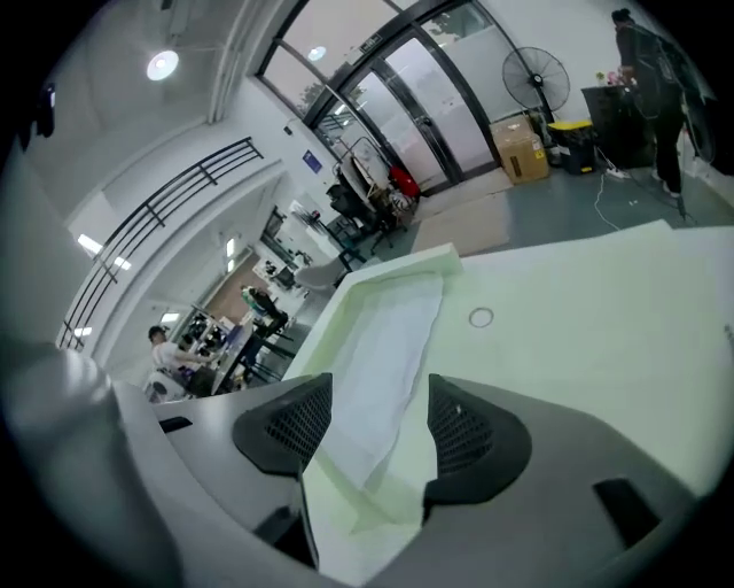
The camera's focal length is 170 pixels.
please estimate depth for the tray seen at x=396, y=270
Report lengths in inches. Roughly 11.4 inches
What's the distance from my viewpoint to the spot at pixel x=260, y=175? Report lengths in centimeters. Roughly 278.0 centimeters
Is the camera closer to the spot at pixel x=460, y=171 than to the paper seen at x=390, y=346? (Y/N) N
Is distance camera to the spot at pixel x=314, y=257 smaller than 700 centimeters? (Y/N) Y
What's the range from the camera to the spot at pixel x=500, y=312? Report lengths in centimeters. Roughly 17.7 centimeters
